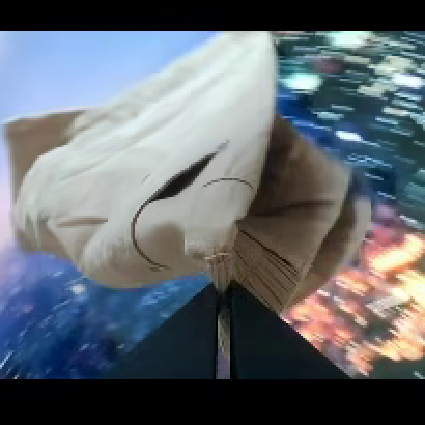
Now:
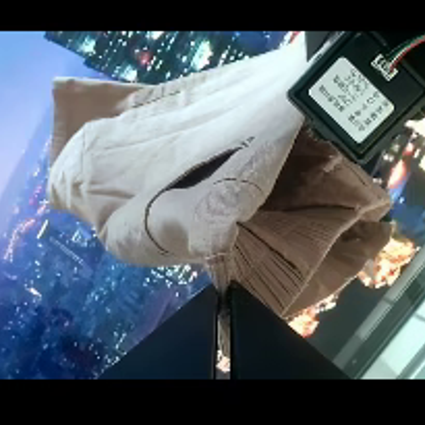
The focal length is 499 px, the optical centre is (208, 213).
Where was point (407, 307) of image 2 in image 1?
out of view
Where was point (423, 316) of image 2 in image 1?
out of view
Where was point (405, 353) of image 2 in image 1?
out of view
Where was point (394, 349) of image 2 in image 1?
out of view
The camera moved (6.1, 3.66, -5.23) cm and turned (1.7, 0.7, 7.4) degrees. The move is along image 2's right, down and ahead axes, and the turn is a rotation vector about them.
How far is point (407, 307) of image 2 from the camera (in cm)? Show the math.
Same point in image 1: out of view, so can't triangulate
Depth ~ 45.3 cm
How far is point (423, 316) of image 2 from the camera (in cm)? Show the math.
Same point in image 1: out of view, so can't triangulate
Depth ~ 44.9 cm
